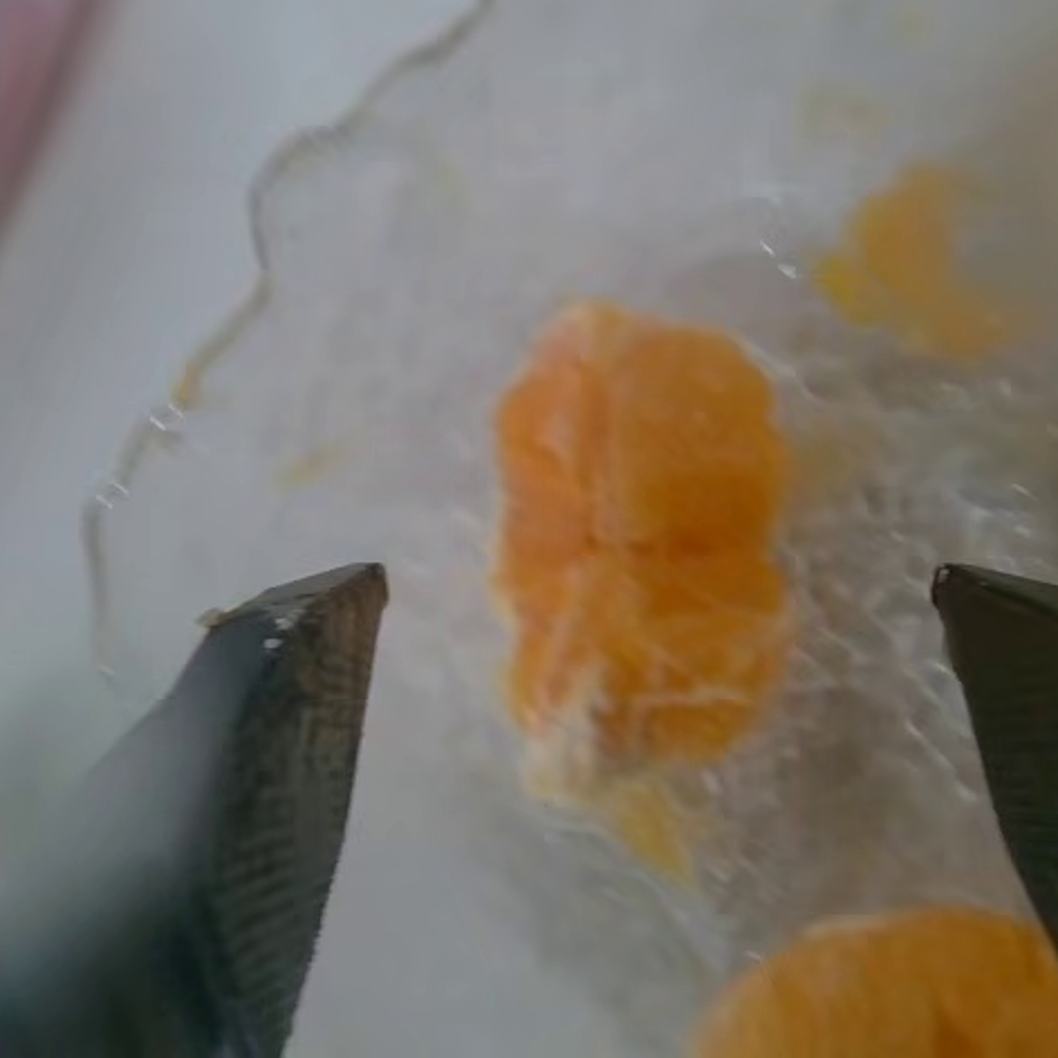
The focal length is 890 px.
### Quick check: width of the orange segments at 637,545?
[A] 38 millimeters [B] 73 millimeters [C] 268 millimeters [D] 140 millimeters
[A] 38 millimeters

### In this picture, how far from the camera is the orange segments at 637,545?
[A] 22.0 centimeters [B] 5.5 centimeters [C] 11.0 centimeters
[C] 11.0 centimeters

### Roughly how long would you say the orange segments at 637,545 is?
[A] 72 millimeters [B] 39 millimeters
[A] 72 millimeters

